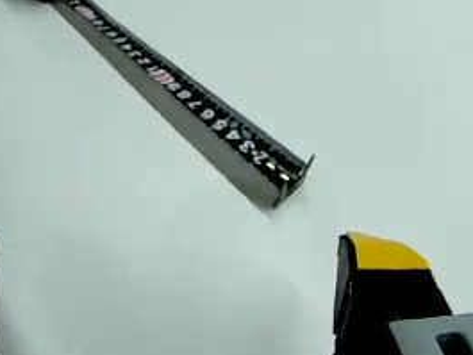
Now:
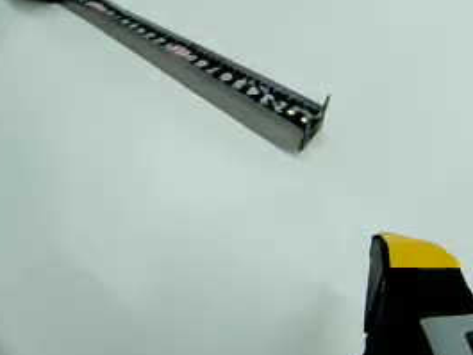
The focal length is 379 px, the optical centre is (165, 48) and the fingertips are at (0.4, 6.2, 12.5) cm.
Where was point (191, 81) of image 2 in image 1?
[170, 112]
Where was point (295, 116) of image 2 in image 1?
[273, 171]
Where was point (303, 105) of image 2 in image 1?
[285, 160]
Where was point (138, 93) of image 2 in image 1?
[115, 113]
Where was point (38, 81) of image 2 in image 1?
[14, 88]
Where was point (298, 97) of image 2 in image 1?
[281, 149]
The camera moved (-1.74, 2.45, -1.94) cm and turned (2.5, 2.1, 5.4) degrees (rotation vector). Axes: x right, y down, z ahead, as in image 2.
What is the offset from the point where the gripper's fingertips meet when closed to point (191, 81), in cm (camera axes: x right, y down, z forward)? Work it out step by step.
In image 1: (170, 112)
Lens distortion: small
With the camera's turn undone = (170, 112) rotated by (-2.5, -2.1, -5.4) degrees = (163, 129)
Shift in y = 129 - 81 = 48 px
Pixels from centre = 129 - 48 = 81 px
Depth = (focal length * move down - pixels from centre * move ahead) / shift = (379 * 2.45 - 81 * (-1.94)) / 48 = (928.55 - (-157.14)) / 48 = 1085.69 / 48 = 22.6 cm
Right of the camera = (x - centre x) * depth / focal length = (191 - 165) * 22.6 / 379 = 1.6 cm
Down from the camera = (y - centre y) * depth / focal length = (81 - 48) * 22.6 / 379 = 2.0 cm
Offset = (right, down, depth) - fingertips = (1.6, 2.0, 22.6) - (0.4, 6.2, 12.5) = (1.2, -4.2, 10.1) cm
Is that point where the fingertips would close? no
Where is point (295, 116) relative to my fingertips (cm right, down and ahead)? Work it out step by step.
In image 1: (273, 171)
Lens distortion: large, but it has little effect on this depth
With the camera's turn undone = (273, 171) rotated by (-2.5, -2.1, -5.4) degrees = (271, 178)
Shift in y = 178 - 116 = 62 px
Pixels from centre = 178 - 48 = 130 px
Depth = (focal length * move down - pixels from centre * move ahead) / shift = (379 * 2.45 - 130 * (-1.94)) / 62 = (928.55 - (-252.2)) / 62 = 1180.75 / 62 = 19.0 cm
Right of the camera: about 6.9 cm
Down from the camera: about 3.6 cm
Offset = (right, down, depth) - fingertips = (6.9, 3.6, 19.0) - (0.4, 6.2, 12.5) = (6.5, -2.6, 6.5) cm
Is that point where the fingertips would close? no
